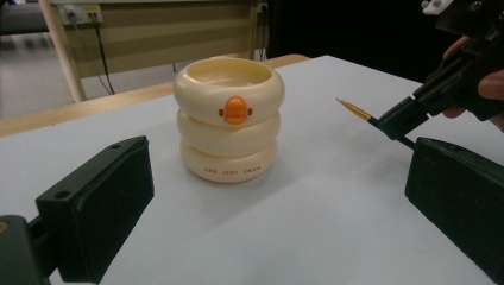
the holder width, estimated:
96 mm
the holder depth:
204 mm
